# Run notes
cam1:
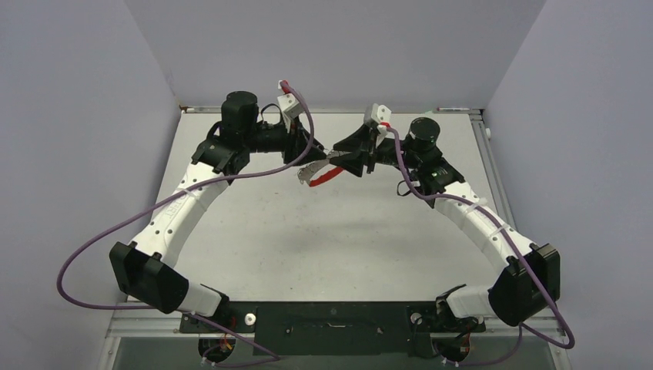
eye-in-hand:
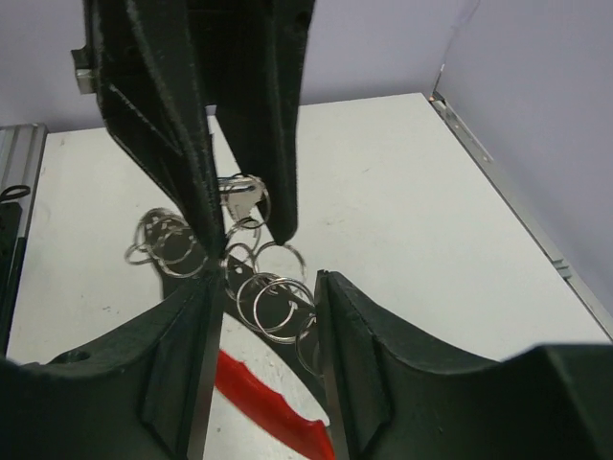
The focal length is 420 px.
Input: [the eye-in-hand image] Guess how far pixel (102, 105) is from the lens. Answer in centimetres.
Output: 16.1
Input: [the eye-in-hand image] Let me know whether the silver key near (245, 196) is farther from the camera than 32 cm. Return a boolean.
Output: false
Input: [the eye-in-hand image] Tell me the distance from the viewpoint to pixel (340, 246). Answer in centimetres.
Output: 58.2
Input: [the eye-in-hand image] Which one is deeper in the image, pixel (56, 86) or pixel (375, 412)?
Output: pixel (56, 86)
